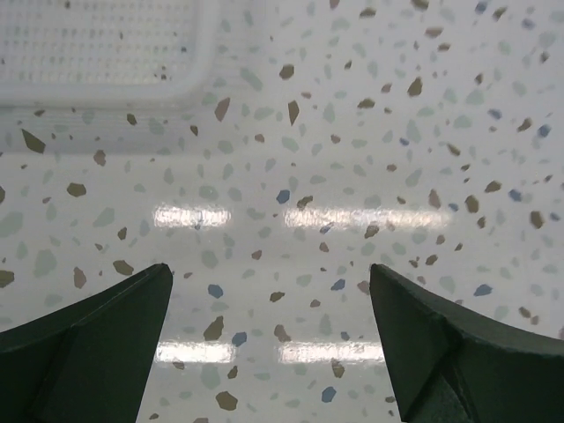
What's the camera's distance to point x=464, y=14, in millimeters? 386
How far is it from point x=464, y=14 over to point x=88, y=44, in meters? 0.415
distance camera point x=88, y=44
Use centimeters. 35.8
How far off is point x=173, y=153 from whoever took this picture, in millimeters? 349
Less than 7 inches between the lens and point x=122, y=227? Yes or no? no
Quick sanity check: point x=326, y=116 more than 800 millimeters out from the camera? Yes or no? no
